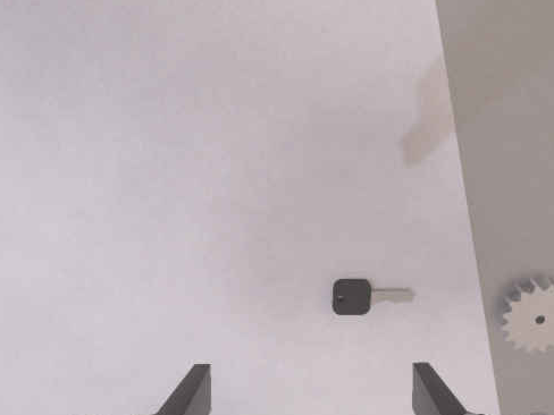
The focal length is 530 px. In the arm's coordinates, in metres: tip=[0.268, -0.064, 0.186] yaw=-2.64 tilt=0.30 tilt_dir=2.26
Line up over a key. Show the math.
Key: at (363, 296)
Where the gripper would land: (296, 220)
Error right in the picture ≈ 0.038 m
Error up in the picture ≈ -0.048 m
Picture right, in the arm's axes = (cos(yaw), sin(yaw)) = (cos(-2.64), sin(-2.64)) = (-0.877, -0.481)
Picture up, in the arm's axes = (-sin(yaw), cos(yaw)) = (0.481, -0.877)
Move = error right * picture right + error up * picture up = 0.038 * (-0.877, -0.481) + (-0.048) * (0.481, -0.877) = (-0.056, 0.024) m
Target = tip + move = (0.268, -0.064) + (-0.056, 0.024) = (0.212, -0.040) m
Distance to move = sqrt((-0.056)^2 + 0.024^2) = 0.061 m
Lined up already (within 0.02 m)? 0.061 >= 0.02, so no
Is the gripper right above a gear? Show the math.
Gear: at (536, 314)
Where the gripper would land: (296, 220)
Error right in the picture ≈ 0.141 m
Error up in the picture ≈ -0.063 m
Picture right, in the arm's axes = (cos(yaw), sin(yaw)) = (cos(-2.64), sin(-2.64)) = (-0.877, -0.481)
Picture up, in the arm's axes = (-sin(yaw), cos(yaw)) = (0.481, -0.877)
Move = error right * picture right + error up * picture up = 0.141 * (-0.877, -0.481) + (-0.063) * (0.481, -0.877) = (-0.154, -0.013) m
Target = tip + move = (0.268, -0.064) + (-0.154, -0.013) = (0.114, -0.077) m
Distance to move = sqrt((-0.154)^2 + (-0.013)^2) = 0.155 m
Lined up (within 0.02 m)? 0.155 >= 0.02, so no
